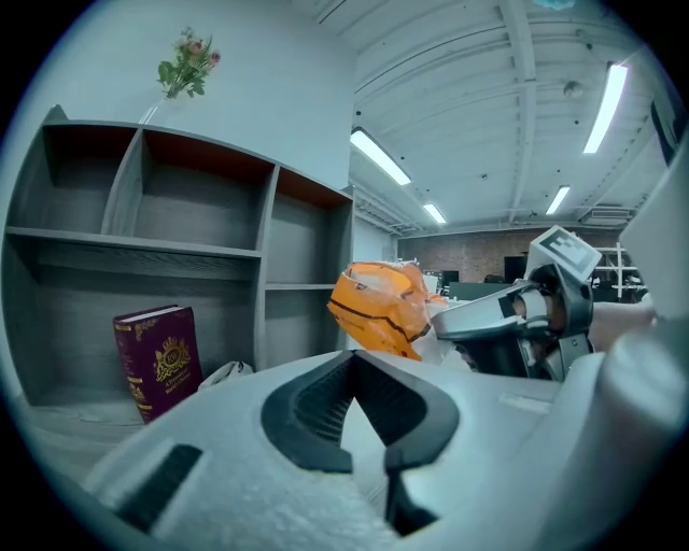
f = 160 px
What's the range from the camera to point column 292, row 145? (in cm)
46 centimetres
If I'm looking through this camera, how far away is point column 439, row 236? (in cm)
463 centimetres
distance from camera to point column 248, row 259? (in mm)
362 millimetres
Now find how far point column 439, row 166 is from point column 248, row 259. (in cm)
311 centimetres
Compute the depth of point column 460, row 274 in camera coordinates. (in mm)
4139 millimetres
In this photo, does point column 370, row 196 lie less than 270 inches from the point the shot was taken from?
yes
